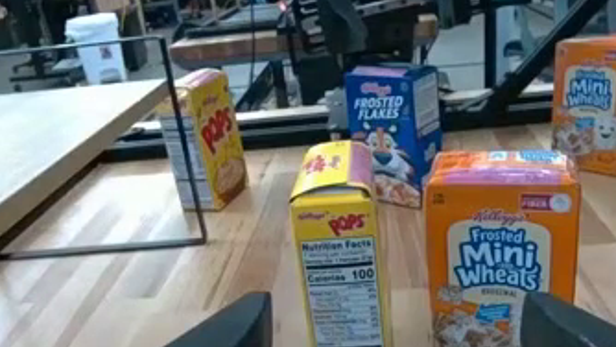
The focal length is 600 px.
Ignoring left-right and up-down, how far ahead of the fingers along the gripper's axis is the yellow cereal box at (332,202), in inches? Answer in a sentence.
=> The along-axis distance from the fingertips to the yellow cereal box at (332,202) works out to 6.9 inches.
Does the yellow cereal box at (332,202) appear on the left or right relative to the tool tip? Answer in a sentence.
=> Measured against the claw, the yellow cereal box at (332,202) lies left.
At what distance from the camera does the blue box at (393,111) appear, in inches? Answer in a sentence.
=> Along the camera's viewing axis, the blue box at (393,111) is 20.4 inches out.
